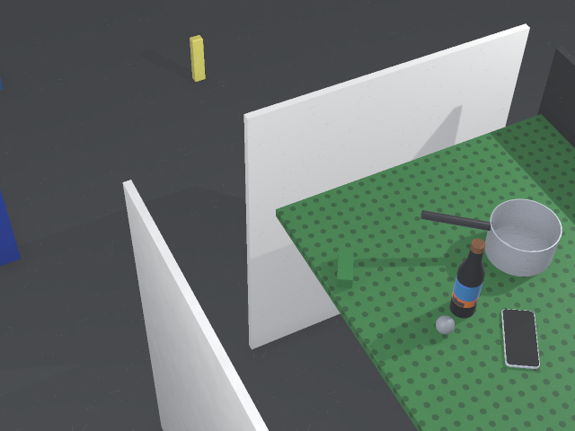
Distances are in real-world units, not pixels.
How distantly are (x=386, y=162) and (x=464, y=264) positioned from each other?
27.93 inches

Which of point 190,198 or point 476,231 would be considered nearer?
point 476,231

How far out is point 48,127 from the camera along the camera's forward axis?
3828 mm

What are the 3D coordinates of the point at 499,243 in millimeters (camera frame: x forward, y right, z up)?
(2278, 500, -67)

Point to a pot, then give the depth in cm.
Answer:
(516, 231), 240.8 cm

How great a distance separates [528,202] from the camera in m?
2.358

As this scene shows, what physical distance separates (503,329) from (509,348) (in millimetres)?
52

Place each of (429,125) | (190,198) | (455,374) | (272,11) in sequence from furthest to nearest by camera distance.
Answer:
1. (272,11)
2. (190,198)
3. (429,125)
4. (455,374)

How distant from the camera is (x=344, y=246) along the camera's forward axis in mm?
2370

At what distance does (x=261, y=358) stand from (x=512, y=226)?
104.5 cm

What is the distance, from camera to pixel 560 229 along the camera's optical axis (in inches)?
90.53

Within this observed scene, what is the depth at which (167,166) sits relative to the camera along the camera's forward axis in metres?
3.691

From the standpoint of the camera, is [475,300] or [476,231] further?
[476,231]

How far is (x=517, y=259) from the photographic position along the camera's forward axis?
227.4 centimetres

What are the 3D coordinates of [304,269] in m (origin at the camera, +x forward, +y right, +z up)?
(2.960, 0.051, -0.167)

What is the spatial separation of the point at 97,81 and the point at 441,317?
230.1cm

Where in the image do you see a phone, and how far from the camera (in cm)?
[520, 338], 218.5 cm

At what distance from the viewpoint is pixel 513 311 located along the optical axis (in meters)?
2.237

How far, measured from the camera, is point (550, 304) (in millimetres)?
2261
